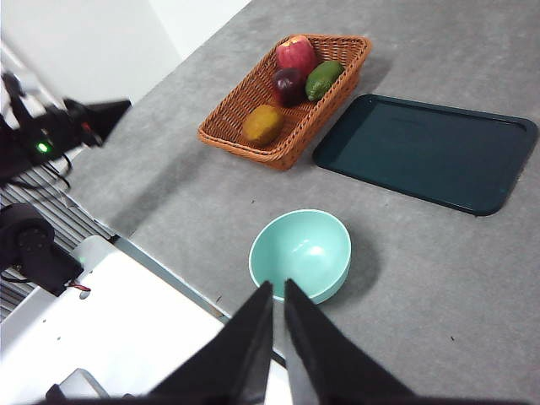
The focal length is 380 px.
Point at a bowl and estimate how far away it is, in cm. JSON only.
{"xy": [299, 253], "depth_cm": 48.2}
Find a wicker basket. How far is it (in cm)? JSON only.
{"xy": [287, 143], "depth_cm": 54.1}
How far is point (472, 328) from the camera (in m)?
0.37
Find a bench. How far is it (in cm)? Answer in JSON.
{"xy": [440, 253], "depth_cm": 43.2}
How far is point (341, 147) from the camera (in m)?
0.58
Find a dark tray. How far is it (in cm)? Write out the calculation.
Position in the image: (425, 153)
Endpoints: (339, 118), (521, 173)
Span in the image = √((521 - 339)² + (173 - 118)²) = 190 px
Physical span ≈ 26.9 cm
Depth = focal length × physical span / span in the image = 380 × 26.9 / 190 = 53.8 cm
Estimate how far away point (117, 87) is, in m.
1.49
